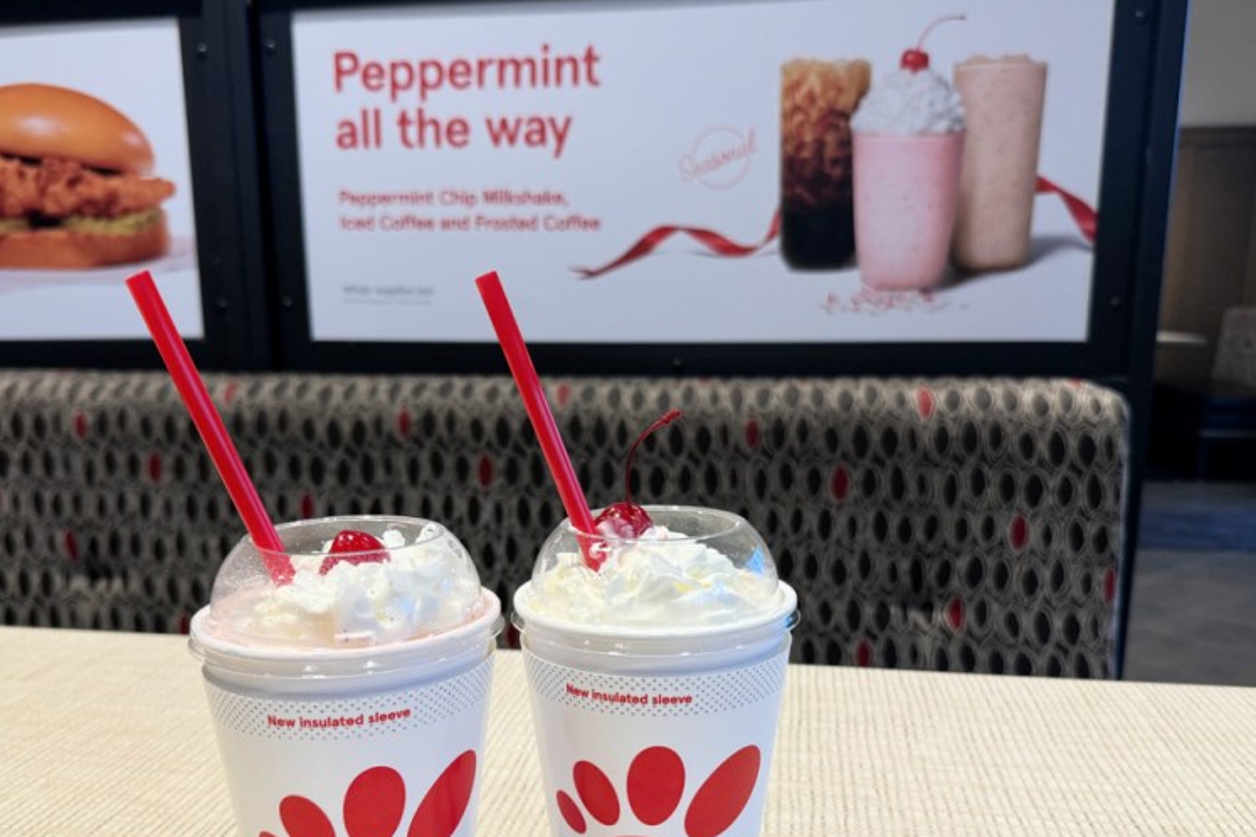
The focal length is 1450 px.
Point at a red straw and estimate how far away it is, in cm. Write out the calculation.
Pixel: (209, 422)
Endpoints: (135, 274), (286, 580)
Size in pixels = sqrt((286 - 135)^2 + (580 - 274)^2) = 341 px
Actual size: about 11.1 cm
Depth = focal length * actual size / size in pixels = 1450 * 11.1 / 341 = 47.2 cm
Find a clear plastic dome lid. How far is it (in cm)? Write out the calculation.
Pixel: (343, 587)
Endpoints: (195, 617), (474, 573)
Size in pixels = sqrt((474 - 195)^2 + (617 - 573)^2) = 282 px
Actual size: about 9.0 cm
Depth = focal length * actual size / size in pixels = 1450 * 9.0 / 282 = 46.3 cm
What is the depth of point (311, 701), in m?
0.446
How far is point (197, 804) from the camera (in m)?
0.577
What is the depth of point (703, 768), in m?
0.470
